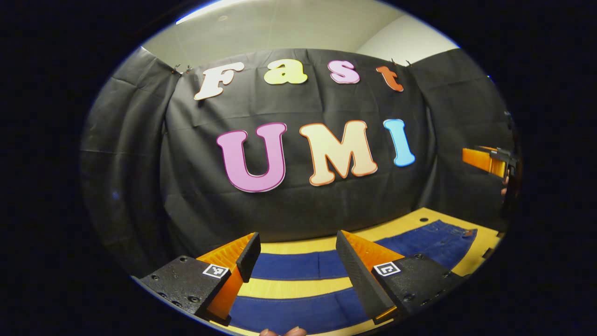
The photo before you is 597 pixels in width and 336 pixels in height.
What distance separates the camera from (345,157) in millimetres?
613

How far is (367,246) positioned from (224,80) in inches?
35.13

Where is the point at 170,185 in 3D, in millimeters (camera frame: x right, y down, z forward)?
(-679, 90, 582)

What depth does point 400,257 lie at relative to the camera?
7.0cm

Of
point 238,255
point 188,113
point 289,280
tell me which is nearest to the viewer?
point 238,255

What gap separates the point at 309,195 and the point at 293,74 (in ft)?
2.118

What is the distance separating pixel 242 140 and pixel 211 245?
26.57 inches

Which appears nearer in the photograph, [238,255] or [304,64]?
[238,255]

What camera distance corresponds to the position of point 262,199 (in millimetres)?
609

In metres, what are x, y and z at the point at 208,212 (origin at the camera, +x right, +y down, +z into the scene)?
(-0.441, 0.233, 0.619)

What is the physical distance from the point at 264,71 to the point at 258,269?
1.007m

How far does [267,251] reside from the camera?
613 millimetres

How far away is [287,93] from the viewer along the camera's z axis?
0.584m

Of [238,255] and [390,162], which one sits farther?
[390,162]

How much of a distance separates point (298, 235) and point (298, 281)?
314 mm

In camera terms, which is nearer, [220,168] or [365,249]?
[365,249]

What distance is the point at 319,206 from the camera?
62.6 cm

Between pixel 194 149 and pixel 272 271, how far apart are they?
686 millimetres

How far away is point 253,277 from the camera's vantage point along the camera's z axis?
395 mm

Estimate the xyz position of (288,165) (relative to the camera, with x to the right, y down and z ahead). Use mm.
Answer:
(-36, -22, 603)

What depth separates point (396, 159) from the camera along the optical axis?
630 millimetres

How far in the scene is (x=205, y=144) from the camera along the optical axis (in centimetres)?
58.1

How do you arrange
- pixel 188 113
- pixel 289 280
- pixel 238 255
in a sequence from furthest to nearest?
pixel 188 113 → pixel 289 280 → pixel 238 255
